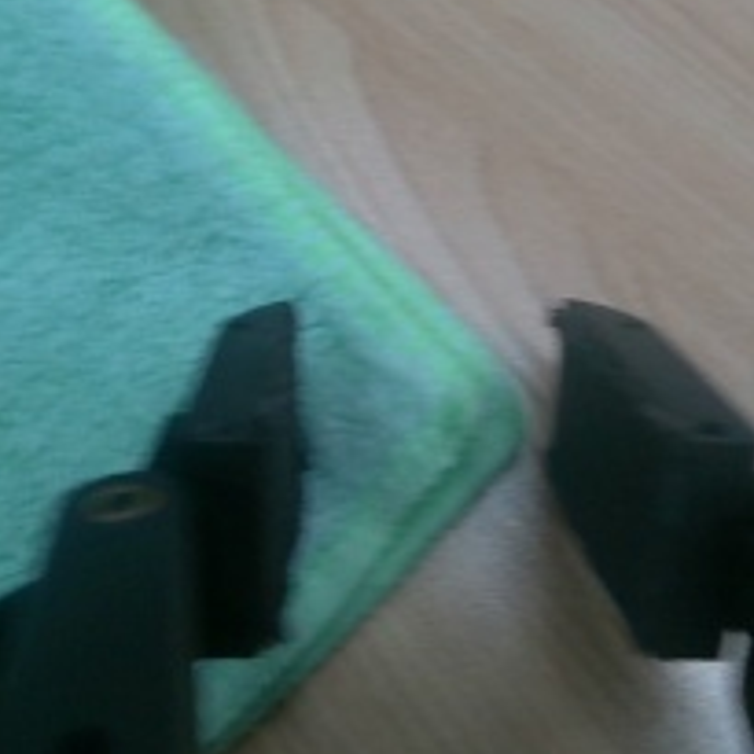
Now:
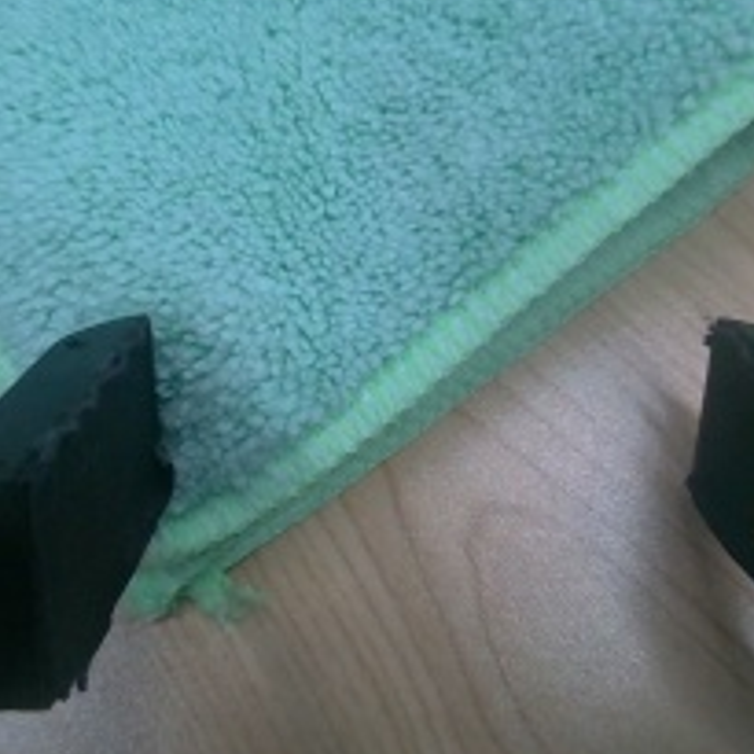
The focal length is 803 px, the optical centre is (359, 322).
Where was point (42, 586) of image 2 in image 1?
on the gripper
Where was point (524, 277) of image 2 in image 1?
moved
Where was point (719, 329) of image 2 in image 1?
on the gripper
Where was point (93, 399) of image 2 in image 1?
on the gripper
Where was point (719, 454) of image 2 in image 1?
on the gripper
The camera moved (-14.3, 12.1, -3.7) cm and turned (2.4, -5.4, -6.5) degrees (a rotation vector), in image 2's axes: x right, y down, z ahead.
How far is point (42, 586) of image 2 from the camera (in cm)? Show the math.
Same point in image 1: it moves with the camera, so can't triangulate
Depth by eye ≈ 6.3 cm
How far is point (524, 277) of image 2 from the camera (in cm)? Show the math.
Same point in image 1: it moved, so can't triangulate
Depth by eye ≈ 9.0 cm
